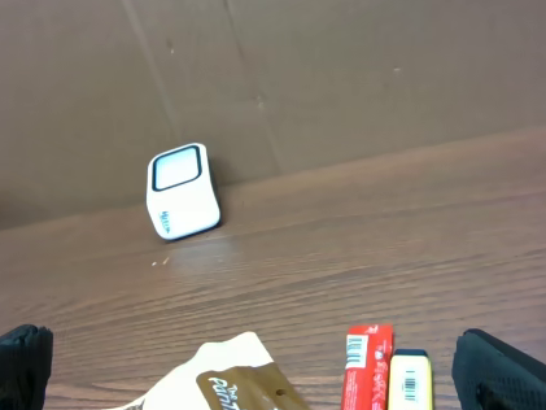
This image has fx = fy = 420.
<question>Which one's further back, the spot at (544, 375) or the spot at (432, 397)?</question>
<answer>spot at (432, 397)</answer>
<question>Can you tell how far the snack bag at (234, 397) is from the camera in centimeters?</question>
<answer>28.6</answer>
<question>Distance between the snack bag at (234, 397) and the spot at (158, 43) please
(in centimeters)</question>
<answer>48.9</answer>
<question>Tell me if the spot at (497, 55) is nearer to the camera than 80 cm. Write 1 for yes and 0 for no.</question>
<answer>1</answer>
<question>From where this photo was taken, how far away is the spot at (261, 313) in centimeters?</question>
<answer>38.4</answer>
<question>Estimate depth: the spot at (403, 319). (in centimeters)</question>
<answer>33.2</answer>
